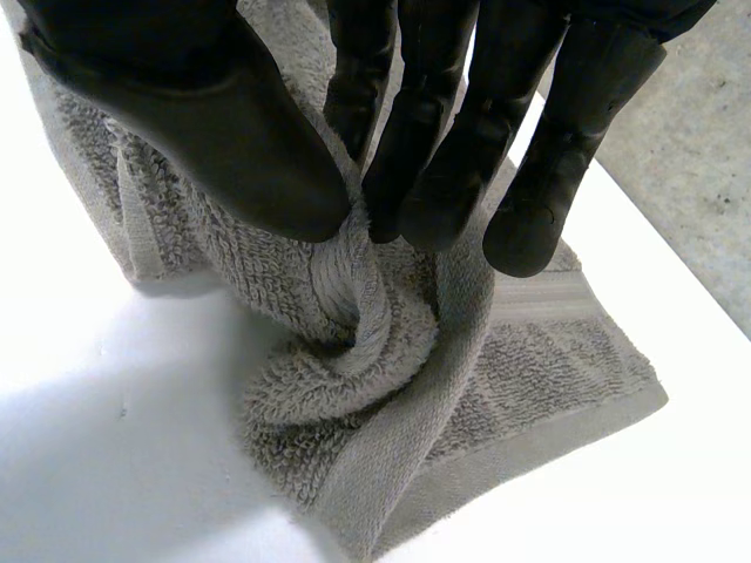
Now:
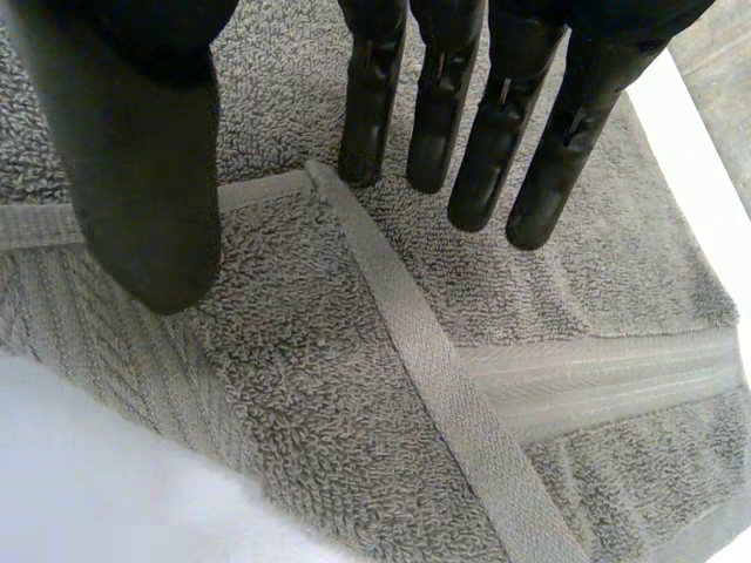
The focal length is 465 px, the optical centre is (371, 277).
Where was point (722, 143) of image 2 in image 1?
[616, 173]
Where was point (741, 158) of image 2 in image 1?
[634, 183]
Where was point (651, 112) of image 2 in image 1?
hidden
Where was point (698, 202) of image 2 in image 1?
[617, 229]
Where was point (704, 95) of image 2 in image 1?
hidden
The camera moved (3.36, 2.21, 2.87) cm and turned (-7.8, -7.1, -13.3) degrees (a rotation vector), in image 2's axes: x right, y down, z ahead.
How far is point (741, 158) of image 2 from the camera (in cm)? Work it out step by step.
Match in image 1: (634, 183)
Lens distortion: small
Corrected for the turn = (634, 183) rotated by (7.8, 7.1, 13.3) degrees = (750, 183)
Disparity in y = 183 − 158 = 25 px
Pixels from centre = 183 − 277 = -94 px
Depth = (focal length × move down − pixels from centre × move ahead) ÷ disparity = (465 × 2.21 − (-94) × 2.87) ÷ 25 = (1027.65 − (-269.78)) ÷ 25 = 1297.43 ÷ 25 = 51.9 cm
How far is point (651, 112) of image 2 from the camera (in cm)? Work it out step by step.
Match in image 1: hidden, so can't triangulate
Depth ≈ 43.3 cm
